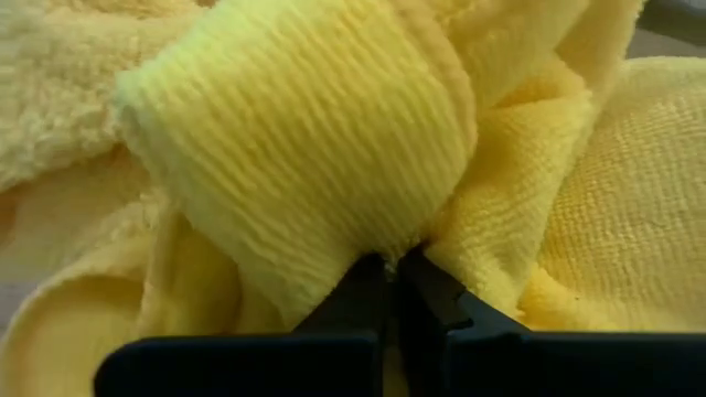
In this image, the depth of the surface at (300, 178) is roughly 0.084 meters.
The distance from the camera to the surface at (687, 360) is 0.035 meters.
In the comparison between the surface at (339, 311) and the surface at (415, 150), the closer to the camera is the surface at (339, 311).
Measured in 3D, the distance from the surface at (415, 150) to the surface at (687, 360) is 0.062 meters.
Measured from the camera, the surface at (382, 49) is 0.083 meters away.
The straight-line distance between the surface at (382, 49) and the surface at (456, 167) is 0.034 meters.
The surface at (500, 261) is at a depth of 0.097 meters.
